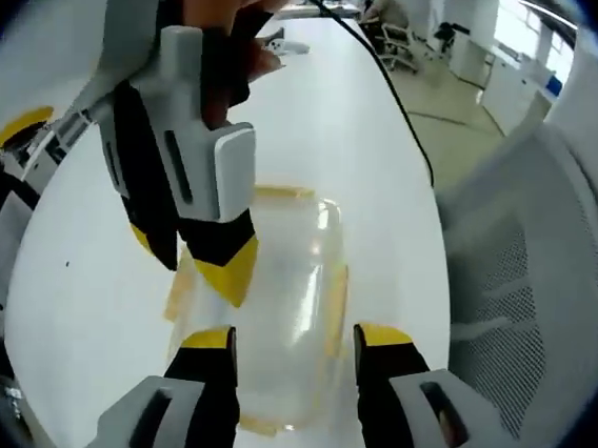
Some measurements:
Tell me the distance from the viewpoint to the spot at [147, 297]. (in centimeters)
approx. 21.1 centimeters

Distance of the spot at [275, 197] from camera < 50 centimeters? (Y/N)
Y

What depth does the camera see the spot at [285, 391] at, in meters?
approx. 0.158 meters

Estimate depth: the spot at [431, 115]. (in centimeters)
approx. 163.0 centimeters

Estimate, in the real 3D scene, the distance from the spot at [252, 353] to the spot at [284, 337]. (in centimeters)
approx. 3.5 centimeters

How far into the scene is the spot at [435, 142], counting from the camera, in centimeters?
approx. 144.5 centimeters

